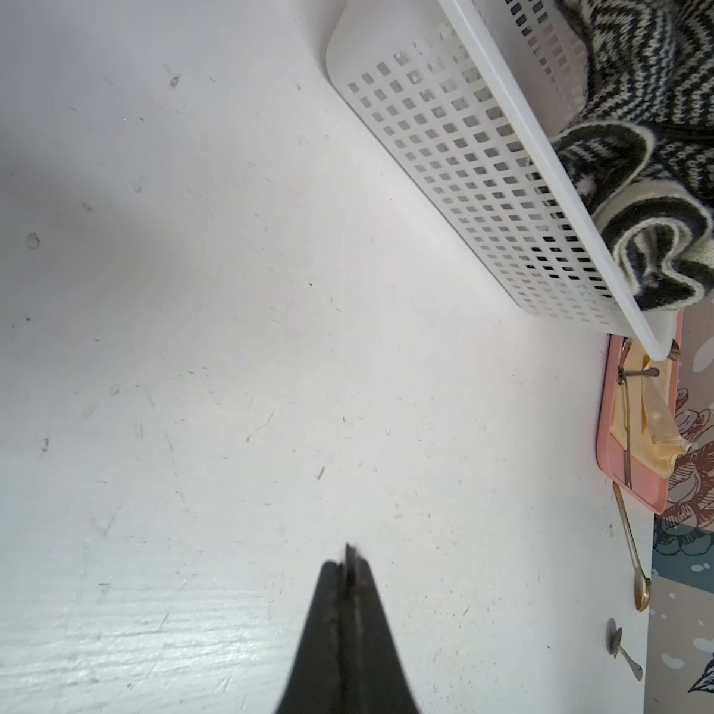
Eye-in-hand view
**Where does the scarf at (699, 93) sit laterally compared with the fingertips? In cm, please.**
Maybe 22.2 centimeters right.

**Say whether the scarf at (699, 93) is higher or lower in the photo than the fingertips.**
The scarf at (699, 93) is higher in the photo.

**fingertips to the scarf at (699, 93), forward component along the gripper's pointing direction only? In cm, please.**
22.5 centimeters in the pointing direction.

